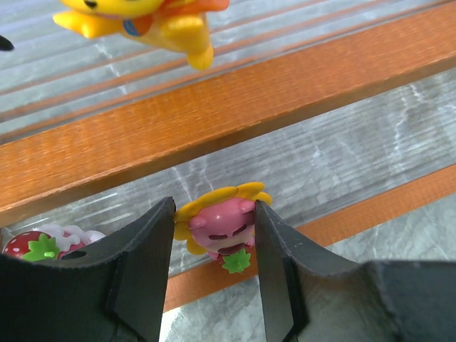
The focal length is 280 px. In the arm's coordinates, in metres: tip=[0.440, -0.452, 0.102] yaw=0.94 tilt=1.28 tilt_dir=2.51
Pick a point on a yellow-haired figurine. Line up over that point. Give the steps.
Yellow-haired figurine: at (173, 25)
Spot straight below the gripper: (216, 205)
Error right in the picture ≈ -0.006 m
Error up in the picture ≈ 0.013 m
Picture right, in the arm's axes = (cos(yaw), sin(yaw)) = (cos(0.94), sin(0.94)) = (0.590, 0.808)
Picture up, in the arm's axes = (-sin(yaw), cos(yaw)) = (-0.808, 0.590)
Move = error right × picture right + error up × picture up = -0.006 × (0.590, 0.808) + 0.013 × (-0.808, 0.590) = (-0.014, 0.003) m
Target = tip + move = (0.440, -0.452) + (-0.014, 0.003) = (0.426, -0.449) m
Length of the move = √((-0.014)² + 0.003²) = 0.014 m
Lined up to begin with (within 0.02 m)? 0.014 < 0.02, so yes
